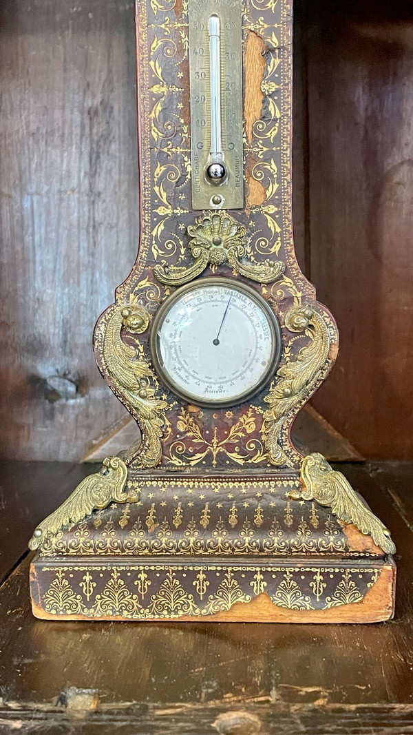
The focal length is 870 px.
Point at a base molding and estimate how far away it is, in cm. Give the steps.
Pixel: (215, 588)
Edge pixels: (33, 588), (392, 591)
Apparent size = √((392 - 33)² + (591 - 588)²) = 359 px
Actual size ≈ 16.4 cm
Depth = focal length × actual size / apparent size = 870 × 16.4 / 359 = 39.7 cm
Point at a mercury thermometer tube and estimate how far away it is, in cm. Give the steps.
Pixel: (215, 100)
Edge pixels: (214, 14), (217, 183)
Apparent size = √((217 - 214)² + (183 - 14)²) = 169 px
Actual size ≈ 8.1 cm
Depth = focal length × actual size / apparent size = 870 × 8.1 / 169 = 41.7 cm
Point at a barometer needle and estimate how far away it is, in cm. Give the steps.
Pixel: (217, 339)
Edge pixels: (215, 346), (231, 294)
Apparent size = √((231 - 215)² + (346 - 294)²) = 54 px
Actual size ≈ 2.6 cm
Depth = focal length × actual size / apparent size = 870 × 2.6 / 54 = 41.9 cm
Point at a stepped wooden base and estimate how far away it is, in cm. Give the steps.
Pixel: (213, 558)
Edge pixels: (36, 558), (392, 561)
Apparent size = √((392 - 36)² + (561 - 558)²) = 356 px
Actual size ≈ 16.3 cm
Depth = focal length × actual size / apparent size = 870 × 16.3 / 356 = 39.8 cm
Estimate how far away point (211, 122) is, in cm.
41.7
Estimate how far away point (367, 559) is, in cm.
39.4
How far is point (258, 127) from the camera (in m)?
0.42
